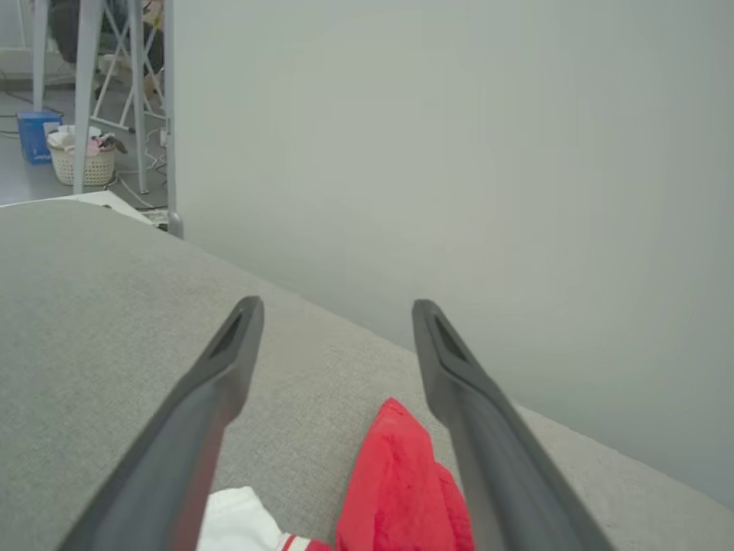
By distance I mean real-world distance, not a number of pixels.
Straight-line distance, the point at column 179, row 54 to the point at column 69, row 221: 39 cm.
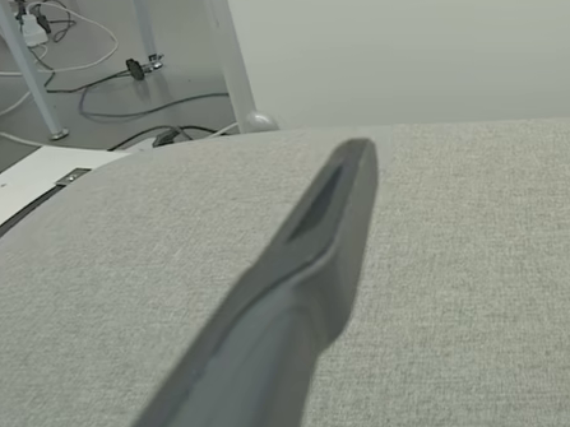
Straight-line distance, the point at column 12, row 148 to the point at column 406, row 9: 103 cm.
